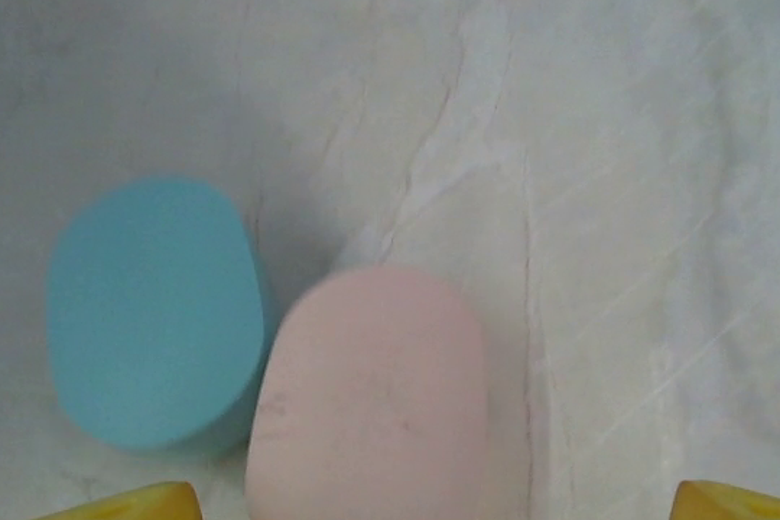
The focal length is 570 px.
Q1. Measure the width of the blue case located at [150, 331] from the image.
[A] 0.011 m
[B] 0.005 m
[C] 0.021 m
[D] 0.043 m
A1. D

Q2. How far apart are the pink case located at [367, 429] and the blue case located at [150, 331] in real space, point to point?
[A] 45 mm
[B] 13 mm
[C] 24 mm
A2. A

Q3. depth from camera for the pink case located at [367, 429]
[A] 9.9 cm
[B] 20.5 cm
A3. A

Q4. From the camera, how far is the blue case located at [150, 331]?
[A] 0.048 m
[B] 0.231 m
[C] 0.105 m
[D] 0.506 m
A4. C

